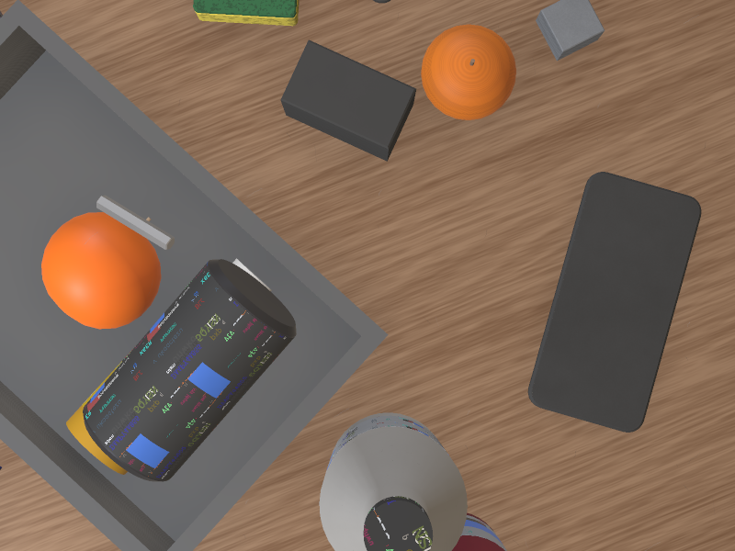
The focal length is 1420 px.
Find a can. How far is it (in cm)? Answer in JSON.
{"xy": [188, 371], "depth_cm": 78.9}
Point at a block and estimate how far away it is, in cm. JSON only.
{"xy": [569, 26], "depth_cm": 89.5}
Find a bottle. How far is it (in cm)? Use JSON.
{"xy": [391, 489], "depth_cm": 65.8}
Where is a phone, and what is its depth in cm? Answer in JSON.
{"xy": [615, 301], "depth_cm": 90.9}
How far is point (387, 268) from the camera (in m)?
0.918
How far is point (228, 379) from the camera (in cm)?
79.5
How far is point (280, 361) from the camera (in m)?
0.912
